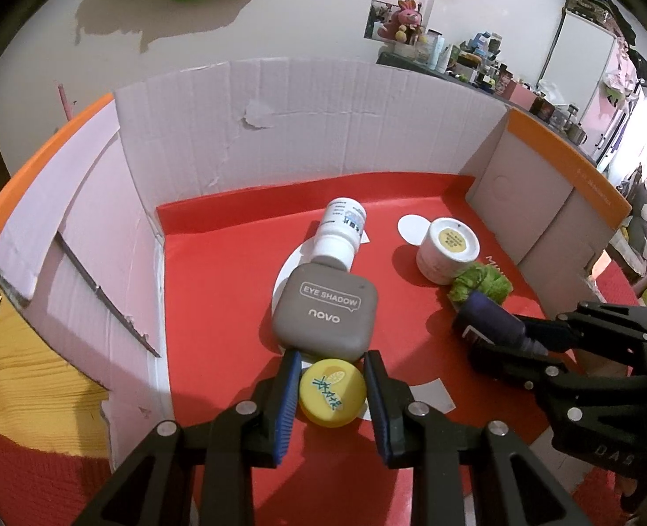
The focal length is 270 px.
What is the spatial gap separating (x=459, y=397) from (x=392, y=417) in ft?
0.24

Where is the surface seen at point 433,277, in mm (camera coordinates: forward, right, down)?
(163, 70, 8)

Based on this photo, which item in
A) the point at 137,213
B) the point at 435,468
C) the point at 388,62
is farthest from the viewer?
the point at 388,62

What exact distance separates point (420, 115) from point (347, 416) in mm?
186

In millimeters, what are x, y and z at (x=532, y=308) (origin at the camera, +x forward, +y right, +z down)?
(159, 158, 31)

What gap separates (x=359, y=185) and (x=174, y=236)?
0.13 m

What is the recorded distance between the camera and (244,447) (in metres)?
0.06

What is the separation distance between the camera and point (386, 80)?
0.14 meters

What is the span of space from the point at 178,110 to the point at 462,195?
0.782 ft

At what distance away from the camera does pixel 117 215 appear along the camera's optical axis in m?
0.10

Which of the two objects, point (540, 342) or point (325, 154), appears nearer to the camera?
point (540, 342)

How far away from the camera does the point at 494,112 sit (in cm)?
16.2

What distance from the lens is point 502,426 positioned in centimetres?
5.8

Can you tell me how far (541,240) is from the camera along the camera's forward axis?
0.544 ft

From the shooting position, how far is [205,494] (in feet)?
0.13

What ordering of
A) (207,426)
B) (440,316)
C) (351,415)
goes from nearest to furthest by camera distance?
(207,426), (351,415), (440,316)

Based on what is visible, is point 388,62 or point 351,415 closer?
point 351,415

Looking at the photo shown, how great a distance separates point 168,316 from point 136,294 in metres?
0.03

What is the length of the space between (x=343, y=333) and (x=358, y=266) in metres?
0.06

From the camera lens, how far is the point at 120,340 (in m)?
0.09

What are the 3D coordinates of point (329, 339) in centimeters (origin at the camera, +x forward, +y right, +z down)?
(11.7, 0.3, 3.4)

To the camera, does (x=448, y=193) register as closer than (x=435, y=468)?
No

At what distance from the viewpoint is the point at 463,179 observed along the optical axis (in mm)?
212
